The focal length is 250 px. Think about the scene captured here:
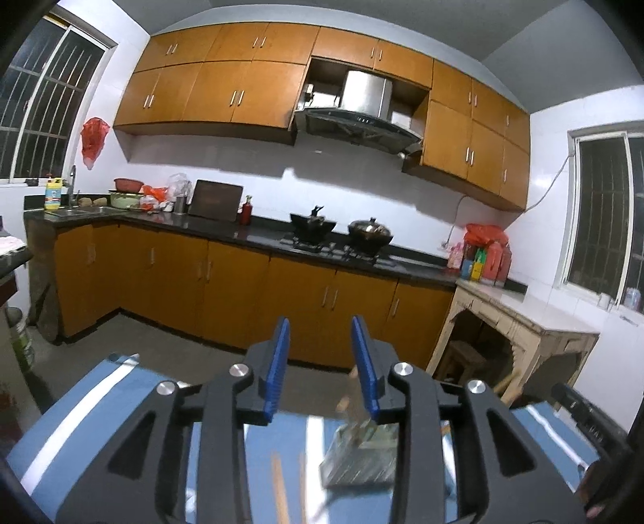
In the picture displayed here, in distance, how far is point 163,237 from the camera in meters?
1.324

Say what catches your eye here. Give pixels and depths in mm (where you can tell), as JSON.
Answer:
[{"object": "blurred mesh utensil holder", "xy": [360, 456]}, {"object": "kitchen counter", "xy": [262, 238], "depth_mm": 1482}]

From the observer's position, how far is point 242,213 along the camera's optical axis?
5.974 ft

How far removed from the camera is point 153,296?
140.8 cm

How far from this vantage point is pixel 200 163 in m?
1.784

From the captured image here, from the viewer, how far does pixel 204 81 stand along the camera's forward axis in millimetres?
1306

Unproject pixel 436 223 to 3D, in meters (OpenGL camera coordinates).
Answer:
(0.994, 0.341, -1.949)

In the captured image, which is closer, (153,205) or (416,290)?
(416,290)

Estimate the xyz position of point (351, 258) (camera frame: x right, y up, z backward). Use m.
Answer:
(0.180, 0.027, -1.469)

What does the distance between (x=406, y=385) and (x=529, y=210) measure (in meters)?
2.360

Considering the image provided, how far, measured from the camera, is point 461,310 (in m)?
1.292

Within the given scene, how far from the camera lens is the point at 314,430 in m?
0.374

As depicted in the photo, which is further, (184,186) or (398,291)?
(184,186)

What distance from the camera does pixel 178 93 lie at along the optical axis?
1310 mm

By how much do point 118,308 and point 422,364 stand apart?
2.337 metres

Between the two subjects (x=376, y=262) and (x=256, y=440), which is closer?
(x=256, y=440)

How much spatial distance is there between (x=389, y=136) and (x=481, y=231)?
114.9cm

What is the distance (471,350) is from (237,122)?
2065mm
